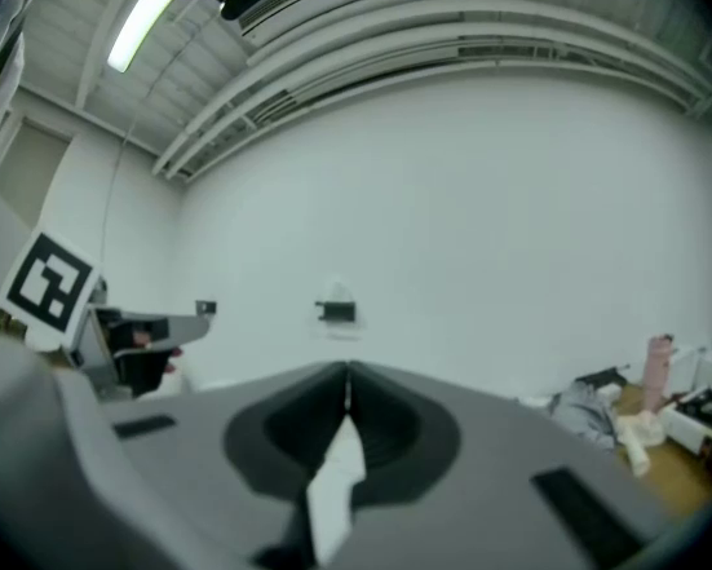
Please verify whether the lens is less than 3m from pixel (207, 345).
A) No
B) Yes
B
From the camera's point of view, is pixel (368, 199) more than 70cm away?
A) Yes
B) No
A
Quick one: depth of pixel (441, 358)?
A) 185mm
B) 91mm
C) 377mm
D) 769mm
D
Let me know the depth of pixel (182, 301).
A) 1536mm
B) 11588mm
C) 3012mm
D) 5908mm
A
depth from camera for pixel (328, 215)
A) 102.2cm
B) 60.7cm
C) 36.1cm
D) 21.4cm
A
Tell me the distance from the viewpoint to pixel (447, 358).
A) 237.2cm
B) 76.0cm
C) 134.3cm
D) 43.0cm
B
